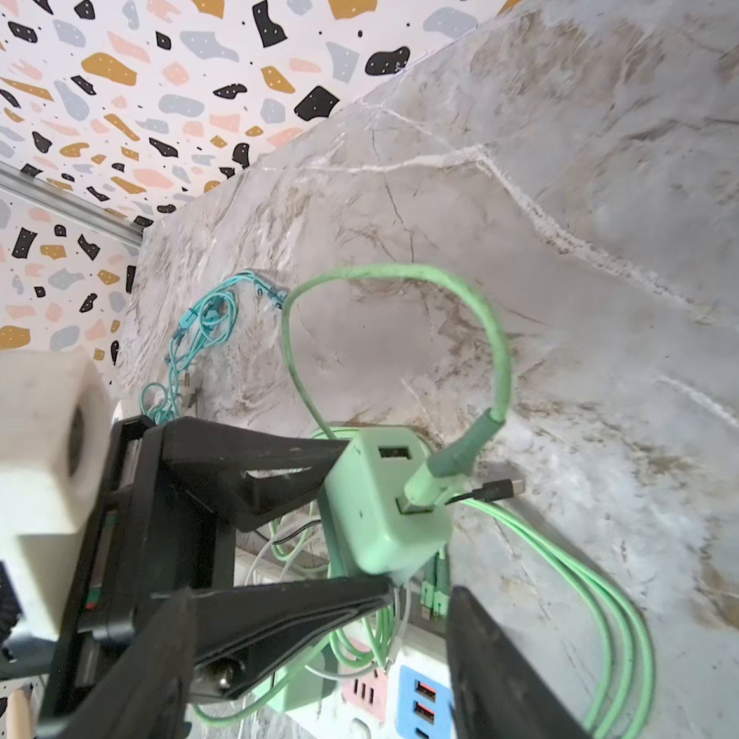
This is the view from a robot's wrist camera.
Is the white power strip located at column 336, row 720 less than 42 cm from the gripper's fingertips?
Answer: yes
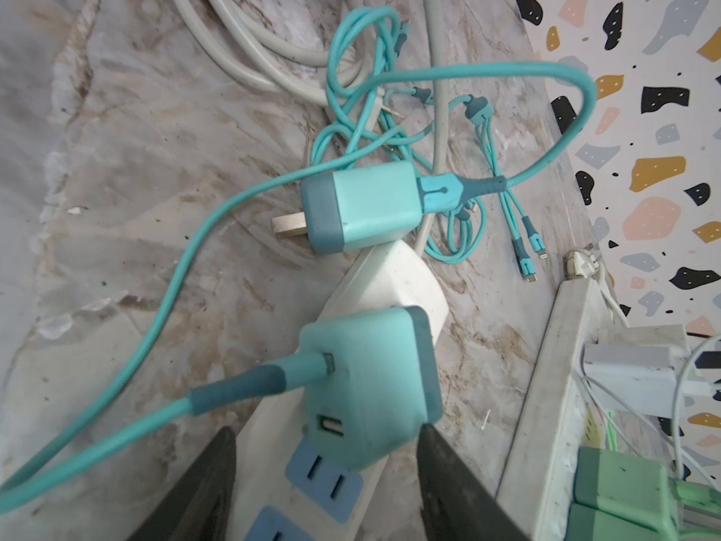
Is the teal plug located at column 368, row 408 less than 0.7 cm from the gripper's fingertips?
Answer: no
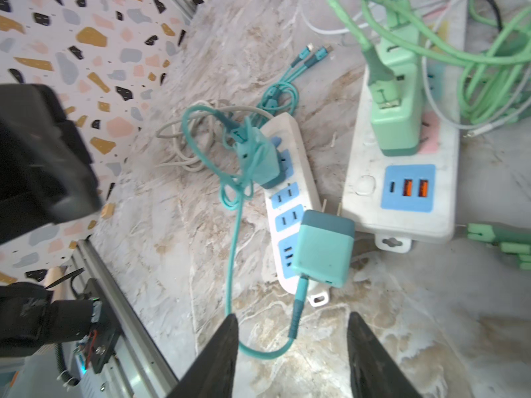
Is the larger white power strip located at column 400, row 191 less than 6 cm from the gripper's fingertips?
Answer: no
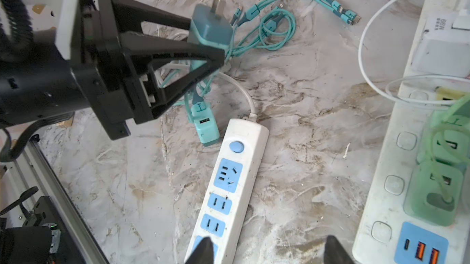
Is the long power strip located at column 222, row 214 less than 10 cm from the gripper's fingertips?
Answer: no
